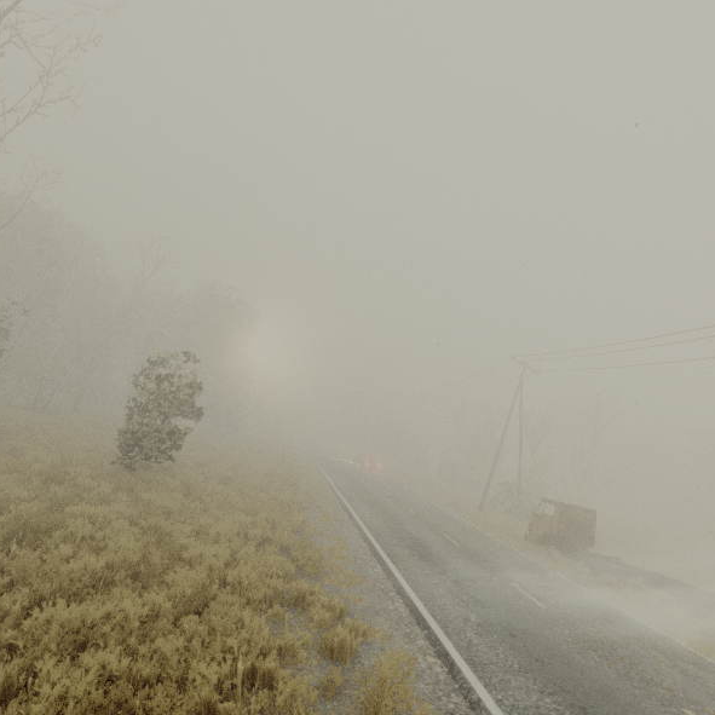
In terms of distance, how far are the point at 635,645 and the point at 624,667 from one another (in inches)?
71.2

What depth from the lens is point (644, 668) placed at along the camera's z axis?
292 inches

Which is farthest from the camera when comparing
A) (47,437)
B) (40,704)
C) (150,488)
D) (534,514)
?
(534,514)

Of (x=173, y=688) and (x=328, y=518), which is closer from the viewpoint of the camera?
(x=173, y=688)

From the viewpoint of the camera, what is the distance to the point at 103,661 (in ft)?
14.3

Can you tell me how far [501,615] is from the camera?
8522mm

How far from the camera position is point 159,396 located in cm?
1421

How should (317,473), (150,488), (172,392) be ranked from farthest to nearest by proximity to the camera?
(317,473) → (172,392) → (150,488)

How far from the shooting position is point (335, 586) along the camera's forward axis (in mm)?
8608

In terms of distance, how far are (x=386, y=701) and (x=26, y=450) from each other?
1406 cm

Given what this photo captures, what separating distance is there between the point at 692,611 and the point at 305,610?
1423cm

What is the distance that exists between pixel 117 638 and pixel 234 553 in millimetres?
3993

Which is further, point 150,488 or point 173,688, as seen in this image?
point 150,488

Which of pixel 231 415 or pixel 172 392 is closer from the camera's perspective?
pixel 172 392

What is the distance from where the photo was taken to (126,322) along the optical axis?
30878mm

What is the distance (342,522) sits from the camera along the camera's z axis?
15090 millimetres

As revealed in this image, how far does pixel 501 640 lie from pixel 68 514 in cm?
951

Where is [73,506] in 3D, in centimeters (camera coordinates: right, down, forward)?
(-638, 335, 854)

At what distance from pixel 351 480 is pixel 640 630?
19178mm

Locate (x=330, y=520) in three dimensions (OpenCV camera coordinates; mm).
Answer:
(-1010, 6172, 14392)

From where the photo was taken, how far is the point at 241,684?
490 centimetres
